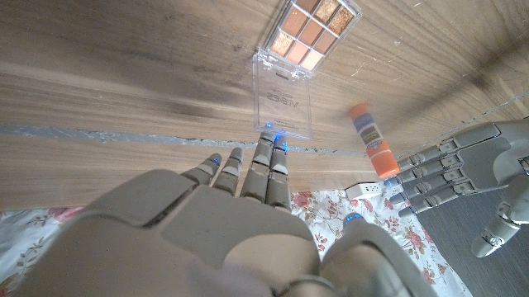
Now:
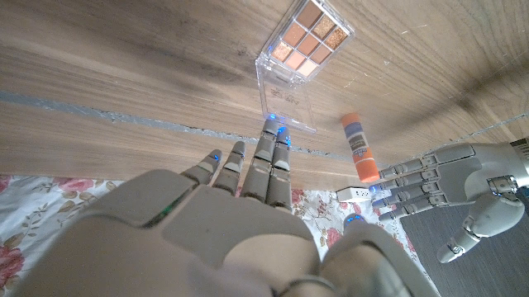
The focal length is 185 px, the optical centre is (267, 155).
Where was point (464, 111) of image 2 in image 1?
[478, 89]
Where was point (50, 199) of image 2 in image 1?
[45, 232]
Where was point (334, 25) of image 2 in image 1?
[338, 6]
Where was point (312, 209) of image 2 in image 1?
[322, 210]
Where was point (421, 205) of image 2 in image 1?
[445, 195]
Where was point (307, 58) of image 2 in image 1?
[311, 49]
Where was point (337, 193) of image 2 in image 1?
[346, 191]
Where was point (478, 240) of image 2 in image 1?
[517, 228]
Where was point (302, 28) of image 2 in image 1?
[304, 13]
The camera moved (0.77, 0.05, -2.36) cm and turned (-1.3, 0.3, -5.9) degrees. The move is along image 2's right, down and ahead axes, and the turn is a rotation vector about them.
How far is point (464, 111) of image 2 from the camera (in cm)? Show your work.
Match in image 1: (478, 89)
Lens distortion: small, but non-square pixels can throw off triangulation
Depth: about 35.0 cm
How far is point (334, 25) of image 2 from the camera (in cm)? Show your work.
Match in image 1: (338, 6)
Lens distortion: small, but non-square pixels can throw off triangulation
Depth: about 17.2 cm
